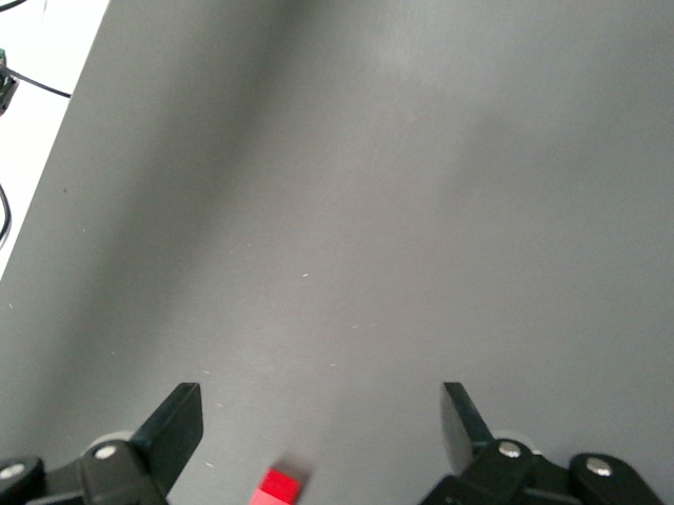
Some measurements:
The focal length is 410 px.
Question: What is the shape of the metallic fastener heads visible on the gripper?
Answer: Round

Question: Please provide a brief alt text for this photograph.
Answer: Open black gripper above a grey surface

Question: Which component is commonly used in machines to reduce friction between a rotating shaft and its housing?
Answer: A bearing

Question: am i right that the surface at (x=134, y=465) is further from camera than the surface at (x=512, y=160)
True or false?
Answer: False.

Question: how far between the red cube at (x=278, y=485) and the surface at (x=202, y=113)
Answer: 0.387 m.

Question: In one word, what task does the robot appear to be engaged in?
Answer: Grasping

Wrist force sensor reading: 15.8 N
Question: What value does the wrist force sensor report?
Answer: The wrist force sensor reports 15.8 N.

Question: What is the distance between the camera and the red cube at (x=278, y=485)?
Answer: 0.415 m.

